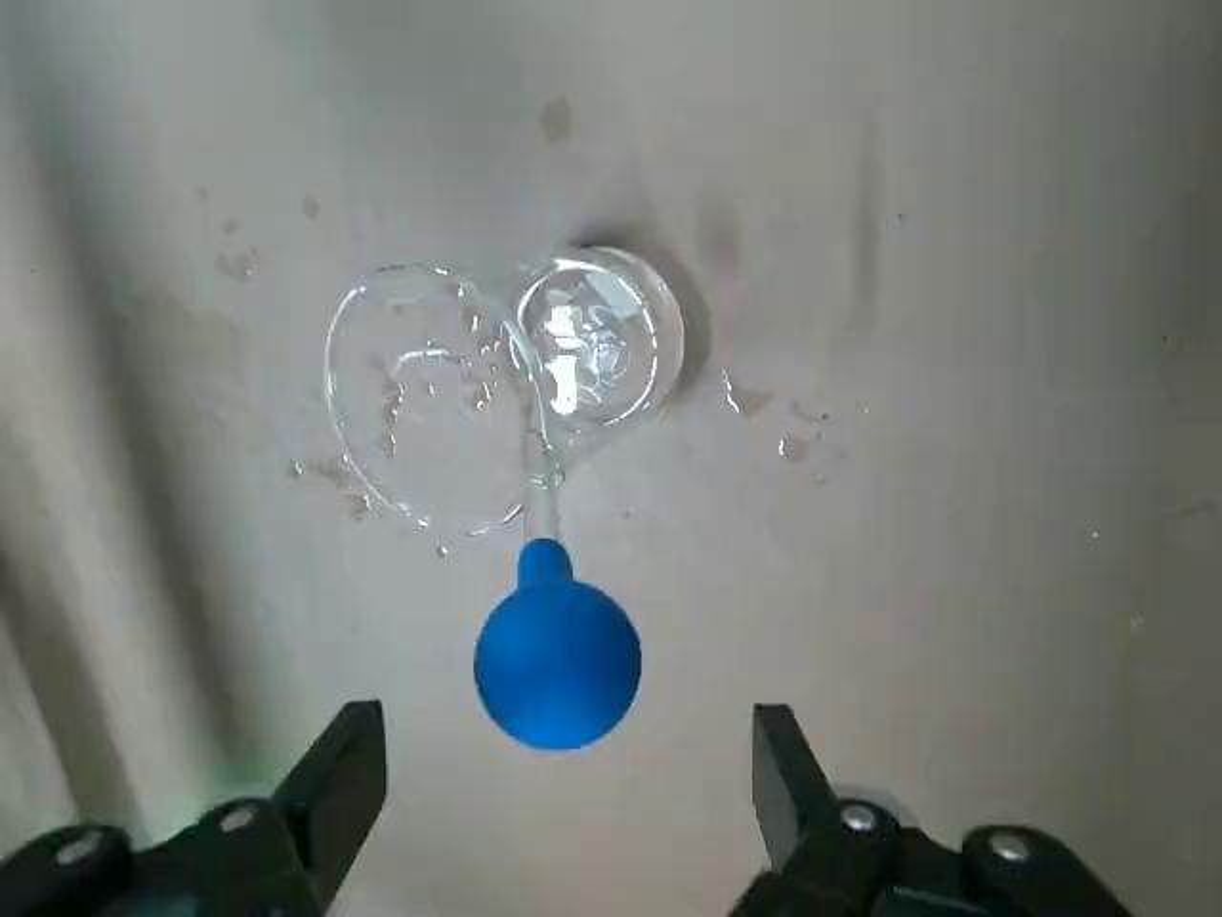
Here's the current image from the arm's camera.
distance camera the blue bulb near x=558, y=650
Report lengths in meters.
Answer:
0.141 meters.
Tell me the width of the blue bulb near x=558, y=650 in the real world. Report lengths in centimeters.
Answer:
3.3 centimeters.
